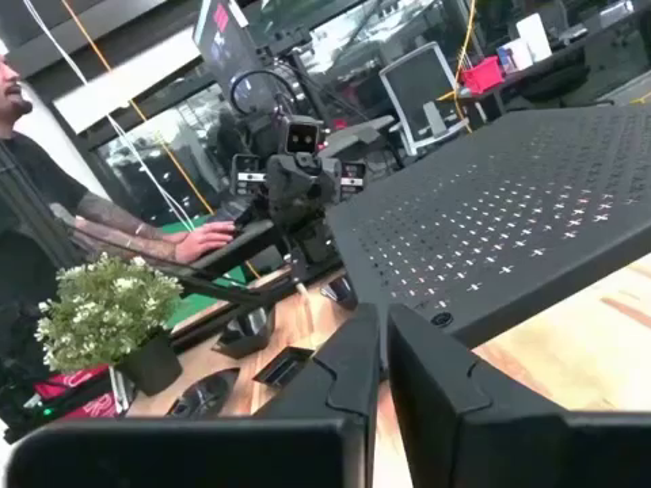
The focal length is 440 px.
Relative to the camera, the surface at 646,244 sits at a depth of 16.7 cm.
The distance from the camera to the surface at 308,320 is 63.6 cm.
Of the surface at 535,343 and the surface at 319,265, the lower depth value goes to the surface at 535,343.
Seen from the camera, the surface at 360,220 lies at a depth of 37.3 cm.
